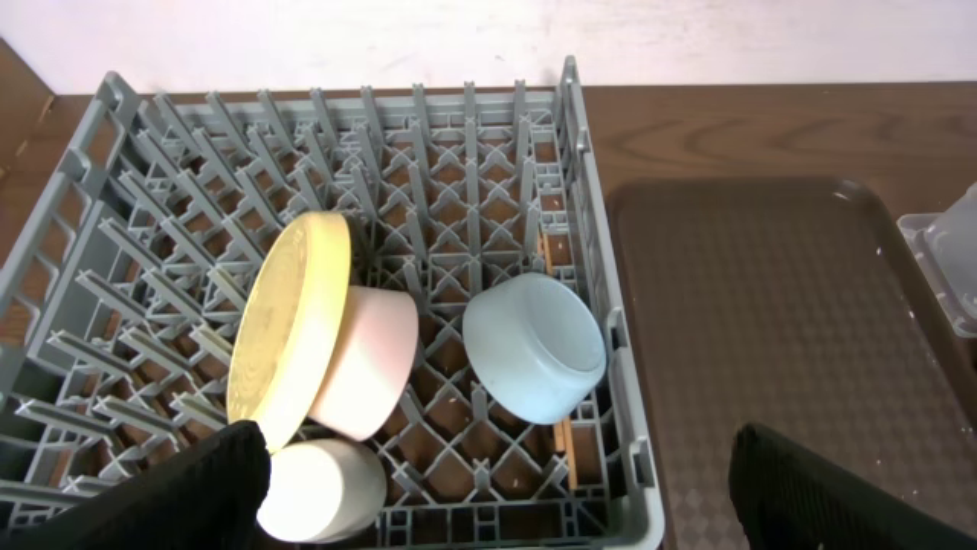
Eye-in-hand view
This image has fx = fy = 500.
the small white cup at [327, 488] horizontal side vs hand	Left
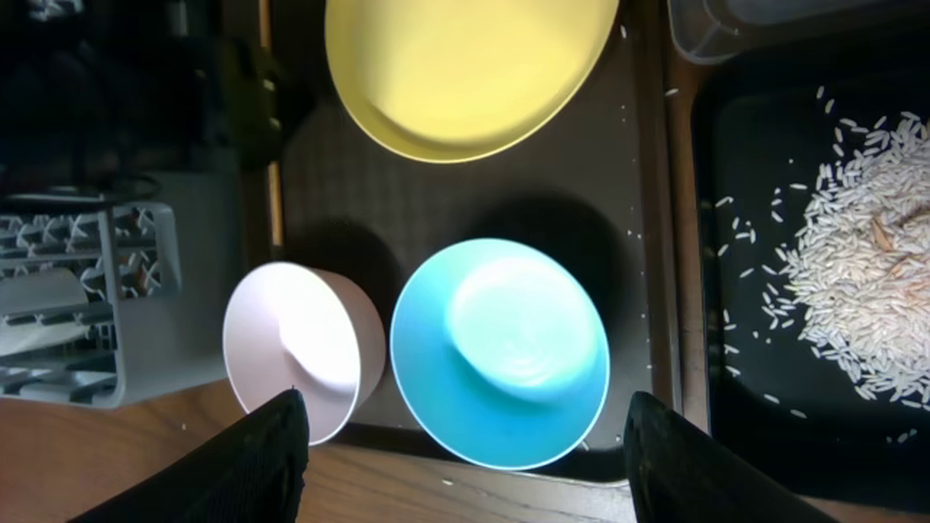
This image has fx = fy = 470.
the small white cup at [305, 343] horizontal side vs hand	Left
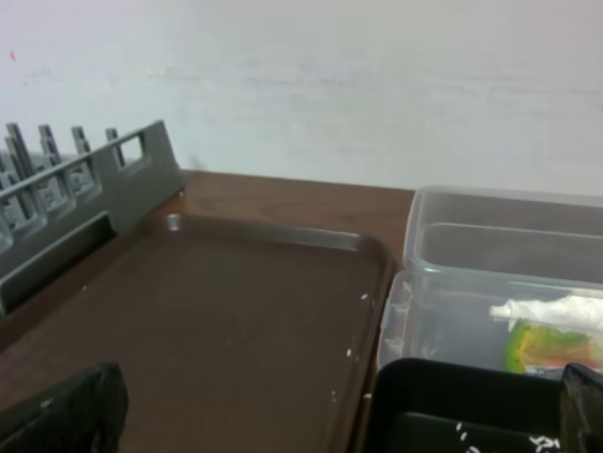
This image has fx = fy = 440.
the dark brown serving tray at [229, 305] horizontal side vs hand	Left
